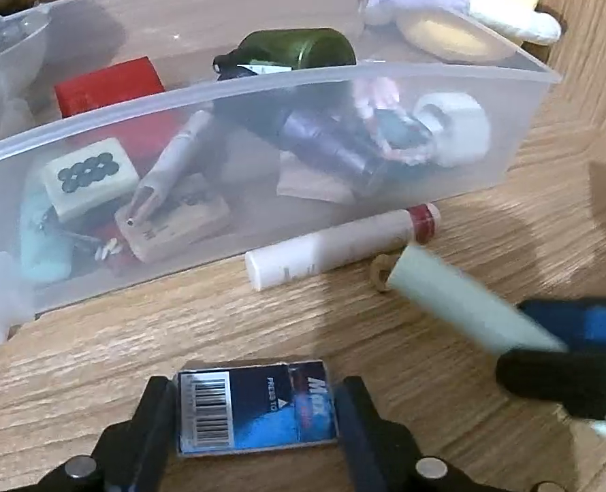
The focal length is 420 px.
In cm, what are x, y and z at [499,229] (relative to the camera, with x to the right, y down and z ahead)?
(9.8, -1.0, 19.2)

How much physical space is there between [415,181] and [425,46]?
11.6 cm

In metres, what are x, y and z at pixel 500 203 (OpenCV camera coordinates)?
(0.106, -0.024, 0.206)

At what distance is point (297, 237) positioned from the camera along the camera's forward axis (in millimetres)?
154

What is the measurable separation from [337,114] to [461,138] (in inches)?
2.71

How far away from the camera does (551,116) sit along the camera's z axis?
0.300 m

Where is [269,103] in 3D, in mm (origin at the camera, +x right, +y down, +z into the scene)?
(-9, -40, 113)

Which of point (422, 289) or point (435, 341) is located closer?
point (422, 289)

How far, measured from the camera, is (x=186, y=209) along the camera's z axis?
0.130 m

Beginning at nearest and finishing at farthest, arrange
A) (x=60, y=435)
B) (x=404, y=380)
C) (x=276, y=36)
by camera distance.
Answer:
(x=60, y=435) < (x=404, y=380) < (x=276, y=36)

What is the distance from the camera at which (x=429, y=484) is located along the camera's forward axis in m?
0.070

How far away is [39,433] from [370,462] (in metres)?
0.103

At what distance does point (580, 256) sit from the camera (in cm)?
18.9

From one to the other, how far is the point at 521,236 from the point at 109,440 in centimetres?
19.6

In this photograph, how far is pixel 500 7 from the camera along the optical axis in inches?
9.42

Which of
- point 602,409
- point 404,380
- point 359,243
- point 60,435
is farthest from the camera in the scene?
point 359,243

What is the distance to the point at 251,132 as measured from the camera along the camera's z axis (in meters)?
0.118

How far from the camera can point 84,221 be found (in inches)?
4.41

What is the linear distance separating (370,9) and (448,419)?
26.7 centimetres

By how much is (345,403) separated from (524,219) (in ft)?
0.497

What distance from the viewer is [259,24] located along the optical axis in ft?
0.795

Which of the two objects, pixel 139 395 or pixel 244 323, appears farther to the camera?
pixel 244 323

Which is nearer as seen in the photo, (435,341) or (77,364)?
(77,364)
